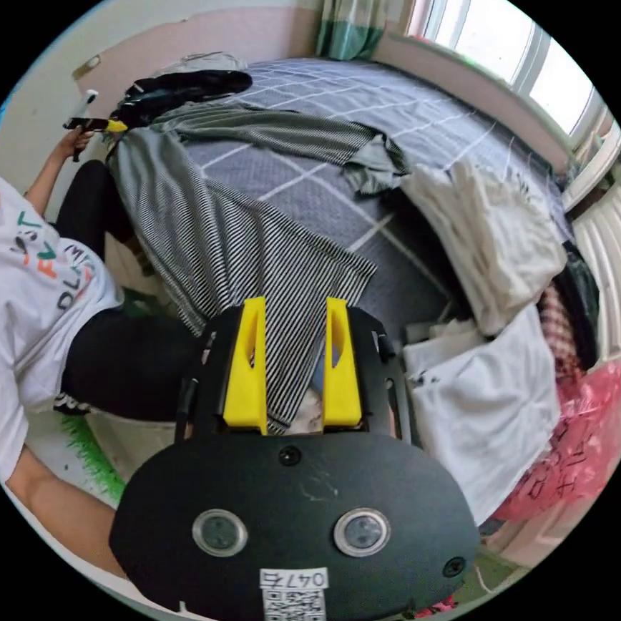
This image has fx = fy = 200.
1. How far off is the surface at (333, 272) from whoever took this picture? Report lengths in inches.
Maybe 10.2 in.
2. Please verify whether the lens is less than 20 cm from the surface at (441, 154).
no
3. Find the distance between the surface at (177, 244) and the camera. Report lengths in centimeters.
I'd estimate 25.7 cm.
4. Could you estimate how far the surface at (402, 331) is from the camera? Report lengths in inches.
9.8 in or so.
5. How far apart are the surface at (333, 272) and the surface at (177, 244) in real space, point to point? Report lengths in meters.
Close to 0.242 m.
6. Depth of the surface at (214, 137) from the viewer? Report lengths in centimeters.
Depth: 32.6 cm.
